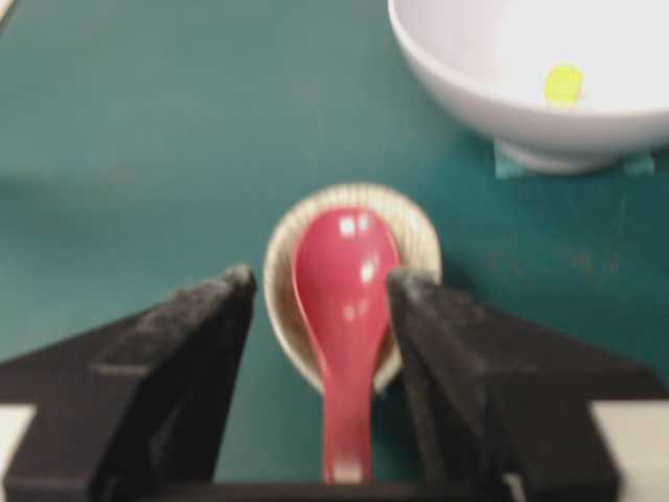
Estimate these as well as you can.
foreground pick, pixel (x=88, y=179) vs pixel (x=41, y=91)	pixel (x=88, y=179)
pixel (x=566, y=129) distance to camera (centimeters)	23
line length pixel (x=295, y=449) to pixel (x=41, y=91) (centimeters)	26
